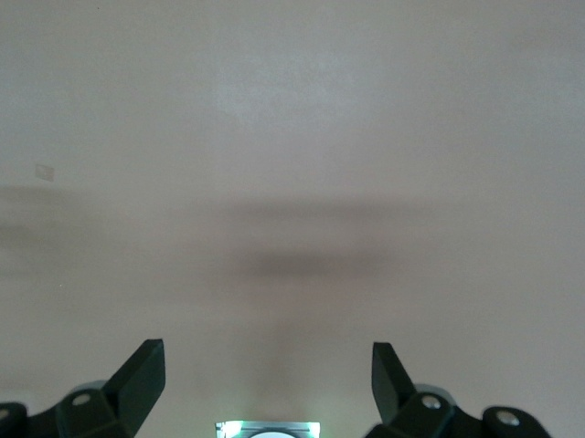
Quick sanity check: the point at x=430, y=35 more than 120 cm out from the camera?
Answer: no
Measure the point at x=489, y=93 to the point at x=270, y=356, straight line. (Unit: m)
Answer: approx. 0.559 m
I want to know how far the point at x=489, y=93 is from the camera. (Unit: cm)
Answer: approx. 52.6 cm
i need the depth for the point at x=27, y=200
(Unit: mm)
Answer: approx. 569 mm
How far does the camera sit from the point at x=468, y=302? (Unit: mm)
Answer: approx. 603 mm
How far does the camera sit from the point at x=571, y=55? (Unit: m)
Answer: approx. 0.512 m
